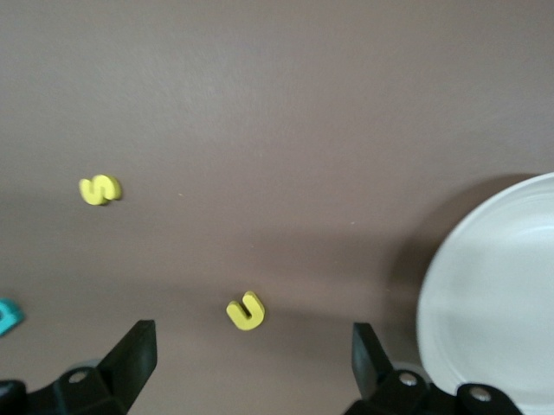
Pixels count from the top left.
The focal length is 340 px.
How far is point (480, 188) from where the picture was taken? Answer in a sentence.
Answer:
It's about 23.5 centimetres away.
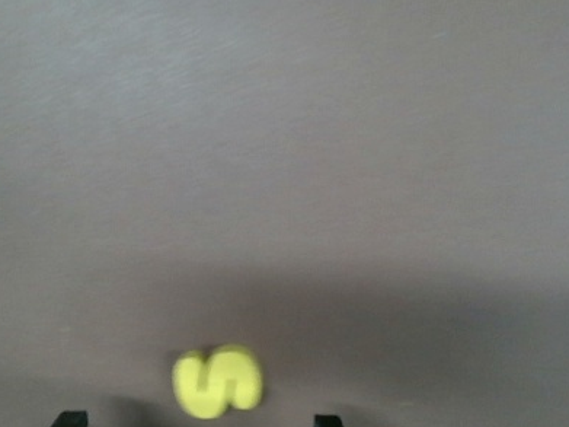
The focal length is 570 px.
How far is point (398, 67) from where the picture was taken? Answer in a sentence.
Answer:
It's about 17.1 centimetres away.
